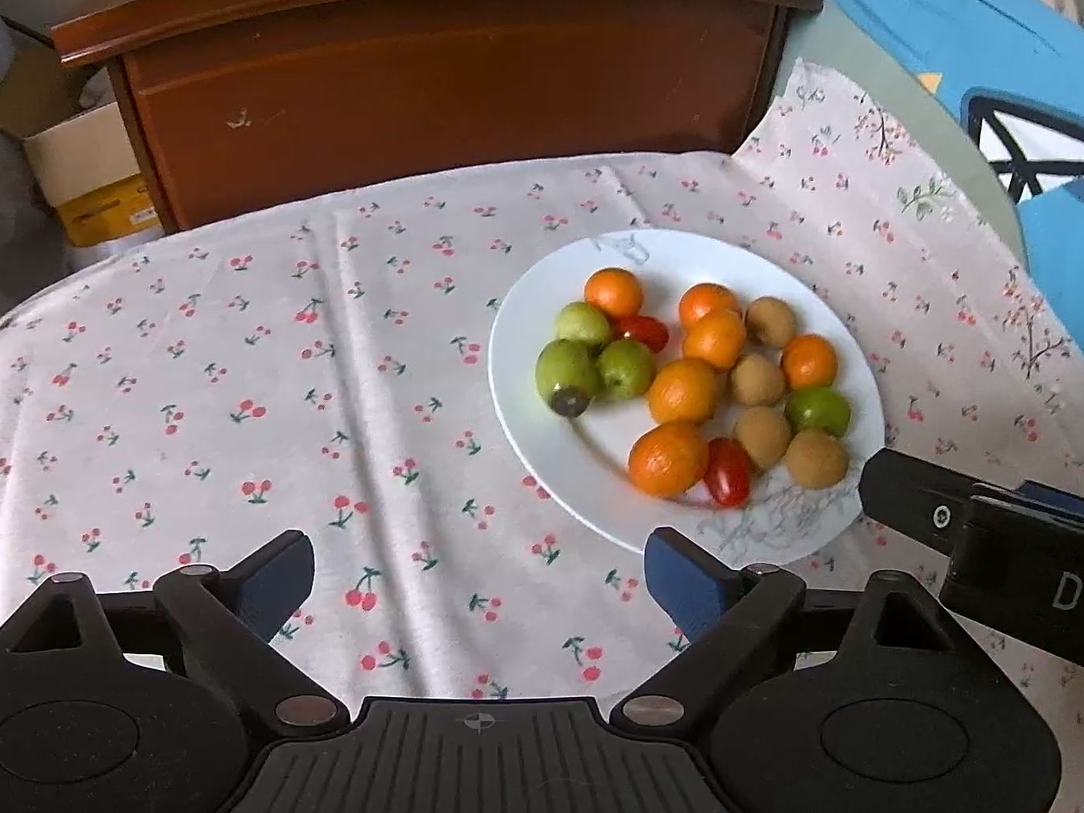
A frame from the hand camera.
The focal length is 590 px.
The small red tomato located at (729, 464) is at a depth of 23.0cm.
From the white plate located at (575, 460) to the orange located at (668, 460) it is 4.0cm.
In reality, the orange located at (668, 460) is 3.4cm wide.
The range from the camera to the orange located at (668, 460) is 22.3cm.
